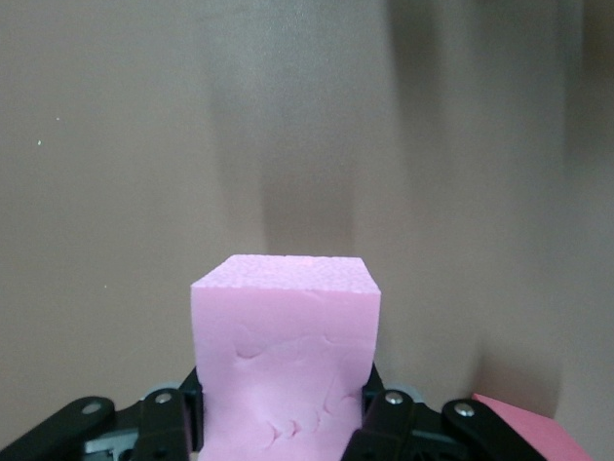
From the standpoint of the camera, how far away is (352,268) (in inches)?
6.13

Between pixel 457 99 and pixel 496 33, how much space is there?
4.7 cm

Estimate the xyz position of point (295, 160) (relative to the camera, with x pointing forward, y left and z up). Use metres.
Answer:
(0.255, 0.007, 0.047)

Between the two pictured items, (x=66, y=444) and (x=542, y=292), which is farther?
(x=542, y=292)

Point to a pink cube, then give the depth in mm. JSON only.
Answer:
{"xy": [285, 363], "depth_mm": 120}

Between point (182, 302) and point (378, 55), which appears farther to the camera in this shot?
point (182, 302)

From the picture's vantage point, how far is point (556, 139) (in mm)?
241

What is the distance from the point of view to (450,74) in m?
0.242

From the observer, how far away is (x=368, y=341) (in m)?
0.120

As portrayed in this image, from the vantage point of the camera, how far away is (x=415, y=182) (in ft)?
0.820

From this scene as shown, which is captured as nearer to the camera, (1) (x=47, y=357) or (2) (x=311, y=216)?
(2) (x=311, y=216)

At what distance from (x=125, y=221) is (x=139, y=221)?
0.035ft

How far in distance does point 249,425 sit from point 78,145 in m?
0.235

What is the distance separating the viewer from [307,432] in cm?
12.2

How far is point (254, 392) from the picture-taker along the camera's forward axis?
0.398ft

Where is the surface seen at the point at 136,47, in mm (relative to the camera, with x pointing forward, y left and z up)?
(255, 114, 123)

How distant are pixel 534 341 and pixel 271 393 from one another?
0.708 feet

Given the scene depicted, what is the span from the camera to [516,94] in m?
0.240
